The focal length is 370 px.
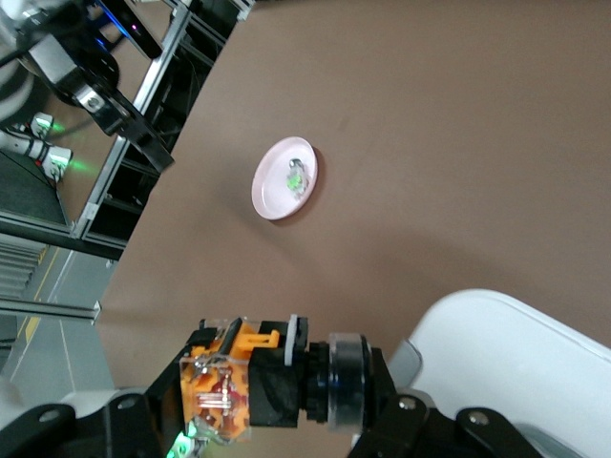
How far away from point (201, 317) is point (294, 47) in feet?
2.310

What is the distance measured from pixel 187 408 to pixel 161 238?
1.067 m

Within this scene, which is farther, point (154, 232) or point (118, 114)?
point (154, 232)

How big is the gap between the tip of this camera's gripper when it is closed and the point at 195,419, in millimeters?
46

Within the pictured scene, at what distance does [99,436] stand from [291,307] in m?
0.591

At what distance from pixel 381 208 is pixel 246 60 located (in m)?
0.716

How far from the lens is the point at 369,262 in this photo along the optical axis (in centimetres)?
60.3

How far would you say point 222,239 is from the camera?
899 millimetres

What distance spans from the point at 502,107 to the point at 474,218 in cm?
16.9

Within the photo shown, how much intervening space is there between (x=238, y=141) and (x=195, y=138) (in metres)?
0.246

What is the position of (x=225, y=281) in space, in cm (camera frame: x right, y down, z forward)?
(-18.7, 11.7, 84.2)

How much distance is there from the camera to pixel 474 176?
0.527 meters

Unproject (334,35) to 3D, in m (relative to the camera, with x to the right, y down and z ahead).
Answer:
(0.061, -0.441, 0.831)

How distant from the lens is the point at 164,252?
107.8 cm

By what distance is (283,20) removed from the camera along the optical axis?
1002mm

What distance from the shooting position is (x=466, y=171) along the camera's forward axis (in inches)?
21.13

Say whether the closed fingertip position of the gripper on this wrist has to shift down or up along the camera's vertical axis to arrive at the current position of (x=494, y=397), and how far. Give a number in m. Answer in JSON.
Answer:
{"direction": "down", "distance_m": 0.079}

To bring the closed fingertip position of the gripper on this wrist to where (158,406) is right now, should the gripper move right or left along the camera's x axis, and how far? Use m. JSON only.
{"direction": "left", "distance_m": 0.036}

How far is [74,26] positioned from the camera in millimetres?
368

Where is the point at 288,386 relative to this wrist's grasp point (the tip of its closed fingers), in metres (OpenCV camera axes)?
(0.004, -0.006, -0.037)

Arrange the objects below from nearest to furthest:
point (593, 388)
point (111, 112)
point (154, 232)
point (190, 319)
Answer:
point (593, 388) → point (111, 112) → point (190, 319) → point (154, 232)

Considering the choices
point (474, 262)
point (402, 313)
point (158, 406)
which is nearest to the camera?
point (158, 406)

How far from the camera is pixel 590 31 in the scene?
1.567 ft

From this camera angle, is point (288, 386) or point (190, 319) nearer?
point (288, 386)

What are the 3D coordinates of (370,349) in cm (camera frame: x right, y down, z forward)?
(2.4, 4.6, 14.3)

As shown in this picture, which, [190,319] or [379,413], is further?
[190,319]

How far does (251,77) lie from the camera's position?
1026 millimetres
